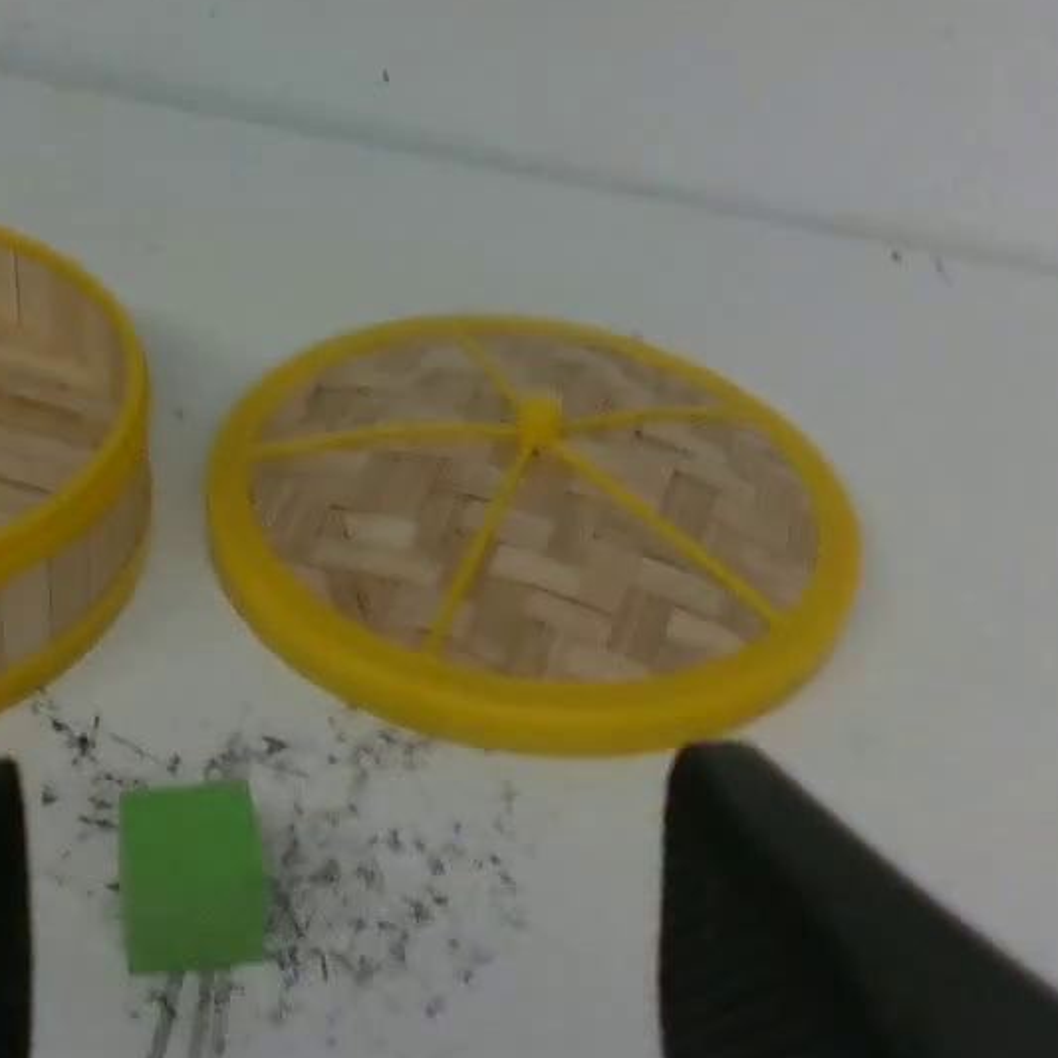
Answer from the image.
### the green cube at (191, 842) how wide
Around 1.4 inches.

